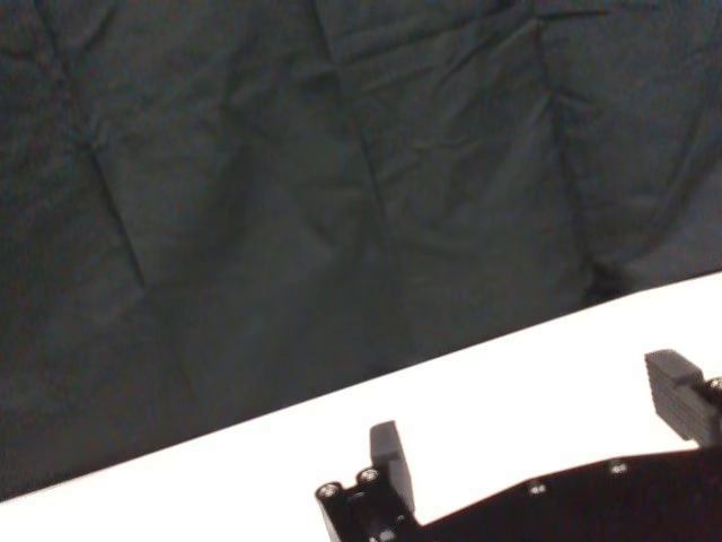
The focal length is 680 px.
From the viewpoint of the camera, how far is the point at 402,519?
0.148 m

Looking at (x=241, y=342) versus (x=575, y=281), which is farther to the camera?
(x=575, y=281)

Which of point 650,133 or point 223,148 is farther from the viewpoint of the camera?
point 650,133

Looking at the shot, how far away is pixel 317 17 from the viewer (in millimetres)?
512

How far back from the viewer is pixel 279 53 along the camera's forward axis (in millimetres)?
518

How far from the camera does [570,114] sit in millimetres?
578

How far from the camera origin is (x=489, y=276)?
23.48 inches

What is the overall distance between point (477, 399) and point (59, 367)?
33.8 cm

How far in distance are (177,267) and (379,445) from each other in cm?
39.8

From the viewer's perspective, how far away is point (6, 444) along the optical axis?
56.6 cm

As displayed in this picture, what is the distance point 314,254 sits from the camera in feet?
1.855

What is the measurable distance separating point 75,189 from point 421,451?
0.328 meters

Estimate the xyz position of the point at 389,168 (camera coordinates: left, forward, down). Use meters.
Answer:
(-0.017, 0.550, -0.093)

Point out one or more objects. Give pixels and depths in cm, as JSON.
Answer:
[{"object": "dark curtain", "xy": [282, 171], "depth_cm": 54.3}]

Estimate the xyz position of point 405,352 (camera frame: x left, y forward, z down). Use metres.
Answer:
(-0.033, 0.606, 0.062)

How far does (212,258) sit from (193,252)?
16 mm

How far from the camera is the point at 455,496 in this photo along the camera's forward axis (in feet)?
1.275
